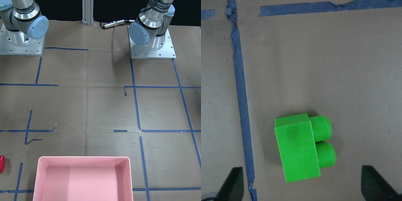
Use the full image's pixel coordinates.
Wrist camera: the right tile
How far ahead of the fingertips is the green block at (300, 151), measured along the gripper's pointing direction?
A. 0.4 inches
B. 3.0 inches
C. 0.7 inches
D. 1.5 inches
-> D. 1.5 inches
